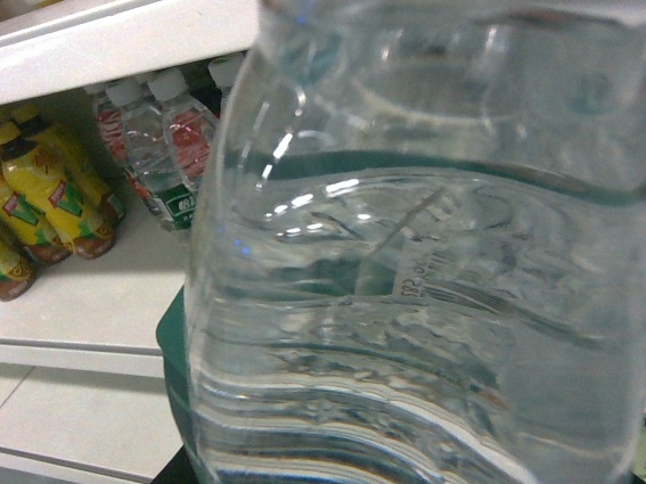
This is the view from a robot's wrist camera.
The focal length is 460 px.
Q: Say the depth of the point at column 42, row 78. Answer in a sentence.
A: Seen from the camera, the point at column 42, row 78 lies at a depth of 254 mm.
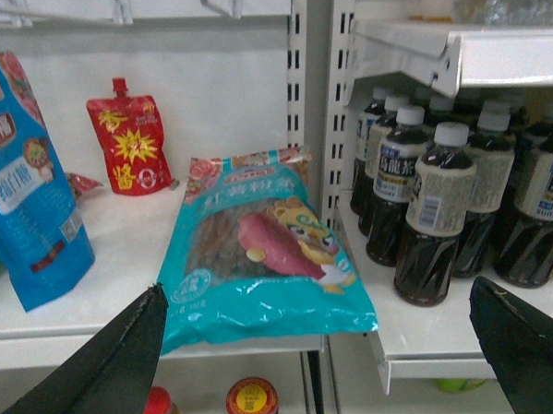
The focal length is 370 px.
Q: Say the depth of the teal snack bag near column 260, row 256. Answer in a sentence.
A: Seen from the camera, the teal snack bag near column 260, row 256 lies at a depth of 365 mm.
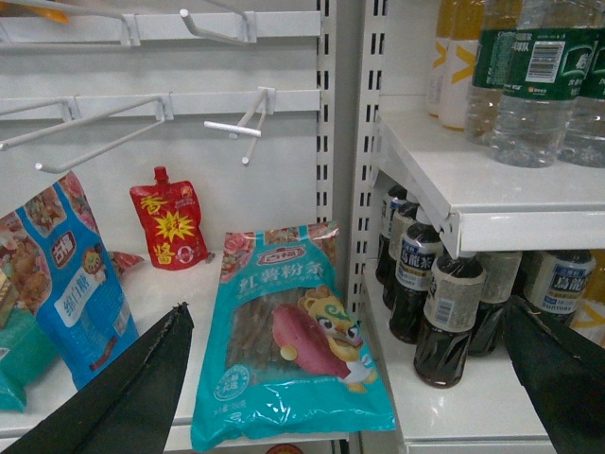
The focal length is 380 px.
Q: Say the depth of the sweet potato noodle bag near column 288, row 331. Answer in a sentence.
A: Seen from the camera, the sweet potato noodle bag near column 288, row 331 lies at a depth of 446 mm.
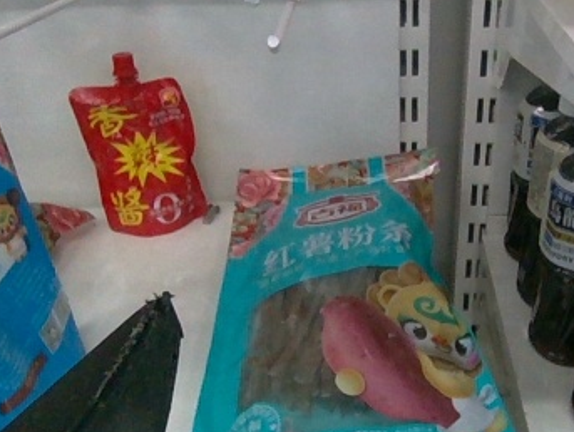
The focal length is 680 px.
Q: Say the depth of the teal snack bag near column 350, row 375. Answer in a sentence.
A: Seen from the camera, the teal snack bag near column 350, row 375 lies at a depth of 431 mm.
